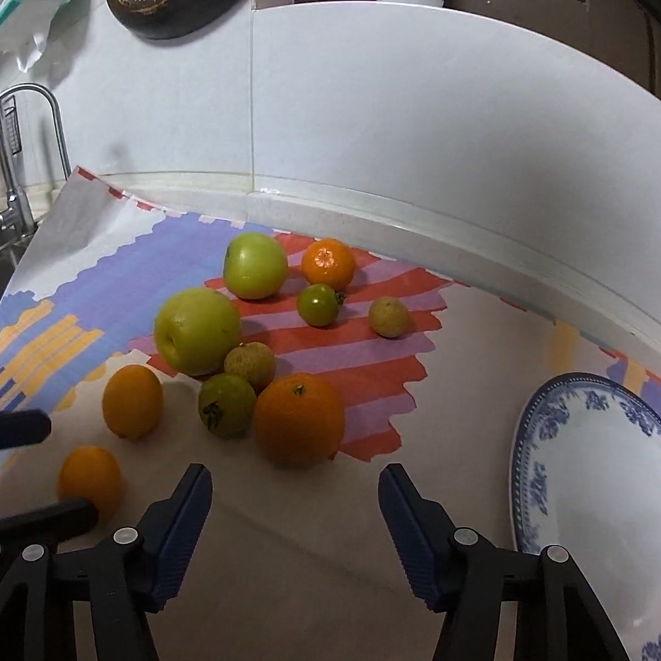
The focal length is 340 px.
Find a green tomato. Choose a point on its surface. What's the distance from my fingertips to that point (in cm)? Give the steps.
Where the fingertips would meet: at (297, 471), depth ≈ 12.9 cm
Green tomato: at (318, 303), depth ≈ 21.1 cm
Ahead = object depth − fingertip depth = 21.1 − 12.9 = 8.2 cm
Right of the fingertips ≈ 1.4 cm
Down from the fingertips ≈ -8.4 cm
Distance = √(ahead² + right² + down²) = √(8.2² + 1.4² + (-8.4)²) = 11.8 cm
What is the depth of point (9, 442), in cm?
11.4
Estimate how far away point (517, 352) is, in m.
0.210
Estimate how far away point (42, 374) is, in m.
0.190
